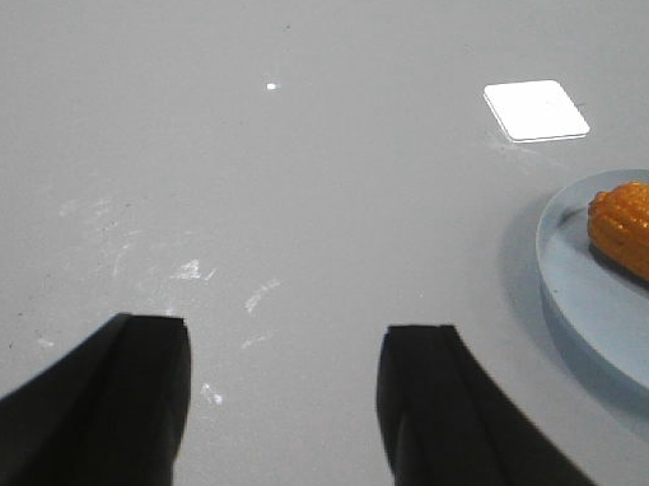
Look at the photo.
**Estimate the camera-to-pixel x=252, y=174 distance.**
44.6 centimeters

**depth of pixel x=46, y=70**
51.1 centimeters

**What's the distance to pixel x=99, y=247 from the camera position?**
39.3 centimeters

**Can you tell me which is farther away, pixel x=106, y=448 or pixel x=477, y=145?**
pixel x=477, y=145

